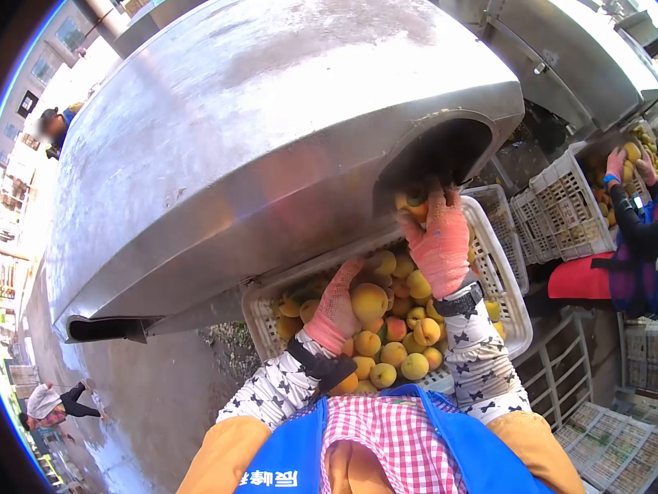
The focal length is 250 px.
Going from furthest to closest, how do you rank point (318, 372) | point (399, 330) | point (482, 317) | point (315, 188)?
point (399, 330), point (318, 372), point (482, 317), point (315, 188)

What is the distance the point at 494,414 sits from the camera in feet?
0.675

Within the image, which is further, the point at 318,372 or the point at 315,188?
the point at 318,372

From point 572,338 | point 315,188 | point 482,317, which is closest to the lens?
point 315,188

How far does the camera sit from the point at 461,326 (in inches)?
11.07

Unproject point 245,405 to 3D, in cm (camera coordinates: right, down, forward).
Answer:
(-12.5, 22.2, 29.5)

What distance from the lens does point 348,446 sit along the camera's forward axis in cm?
17.9

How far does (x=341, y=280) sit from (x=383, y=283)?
3.36 inches

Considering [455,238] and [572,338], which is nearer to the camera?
[455,238]

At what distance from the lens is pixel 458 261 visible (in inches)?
11.43

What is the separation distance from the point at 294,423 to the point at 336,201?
252mm

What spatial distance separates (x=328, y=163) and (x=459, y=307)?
0.231 m

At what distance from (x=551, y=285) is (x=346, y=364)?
0.790m

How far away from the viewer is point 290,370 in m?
0.321

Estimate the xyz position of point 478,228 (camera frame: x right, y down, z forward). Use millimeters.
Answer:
(315, -40, 469)

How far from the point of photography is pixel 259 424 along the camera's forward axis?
0.839 ft

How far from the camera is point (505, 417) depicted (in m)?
0.186

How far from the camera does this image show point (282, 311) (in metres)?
0.536

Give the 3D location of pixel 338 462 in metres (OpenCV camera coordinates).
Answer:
(0.001, 0.183, 0.158)

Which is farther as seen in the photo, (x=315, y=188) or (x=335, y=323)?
(x=335, y=323)

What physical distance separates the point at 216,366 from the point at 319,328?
153.6 cm

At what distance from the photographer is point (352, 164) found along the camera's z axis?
0.214m

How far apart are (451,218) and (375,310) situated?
6.53 inches
